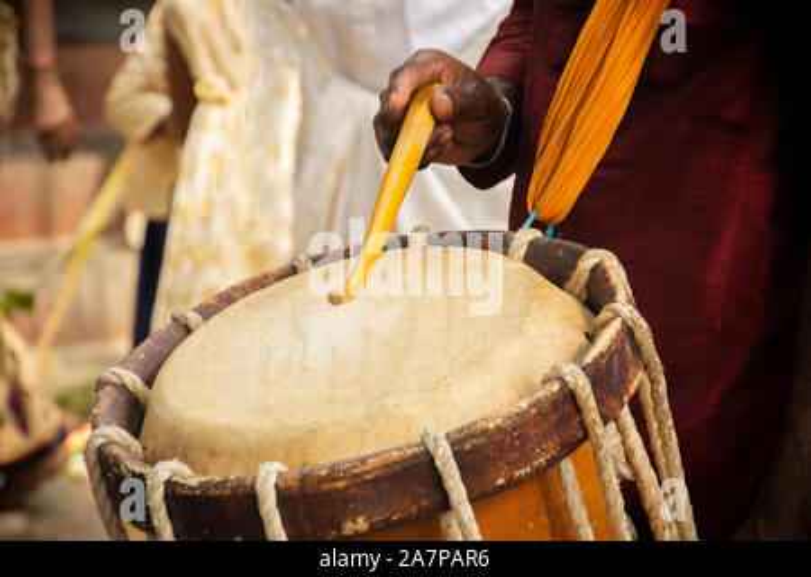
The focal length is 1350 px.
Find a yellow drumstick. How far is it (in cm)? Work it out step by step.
Location: (393, 188)
Edges: (345, 302), (435, 83)
Span in pixels = sqrt((435 - 345)^2 + (302 - 83)^2) = 237 px
True span: about 18.5 cm
Depth = focal length * true span / span in pixels = 1350 * 18.5 / 237 = 105.4 cm
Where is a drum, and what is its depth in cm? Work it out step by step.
Location: (332, 417)
Edges: (89, 444), (640, 379)
Span in pixels = sqrt((640 - 89)^2 + (444 - 379)^2) = 555 px
True span: about 38.4 cm
Depth = focal length * true span / span in pixels = 1350 * 38.4 / 555 = 93.4 cm
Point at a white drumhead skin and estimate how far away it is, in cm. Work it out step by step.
Location: (357, 363)
Edges: (145, 421), (581, 305)
Span in pixels = sqrt((581 - 145)^2 + (421 - 305)^2) = 451 px
True span: about 32.4 cm
Depth = focal length * true span / span in pixels = 1350 * 32.4 / 451 = 97.0 cm
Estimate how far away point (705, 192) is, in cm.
116.5
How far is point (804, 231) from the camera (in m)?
1.213
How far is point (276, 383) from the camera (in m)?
0.965
